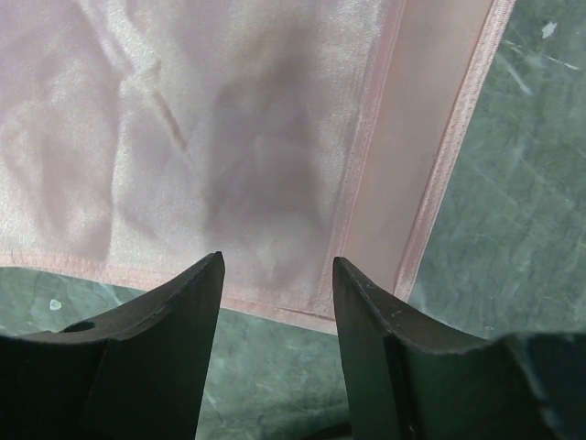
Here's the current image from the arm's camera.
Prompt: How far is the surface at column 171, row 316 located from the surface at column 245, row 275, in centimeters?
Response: 9.1cm

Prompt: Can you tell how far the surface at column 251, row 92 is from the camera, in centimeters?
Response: 14.5cm

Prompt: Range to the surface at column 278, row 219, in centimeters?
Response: 16.7cm

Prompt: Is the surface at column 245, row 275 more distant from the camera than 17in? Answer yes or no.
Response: no

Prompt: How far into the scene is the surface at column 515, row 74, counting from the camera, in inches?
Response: 5.6in

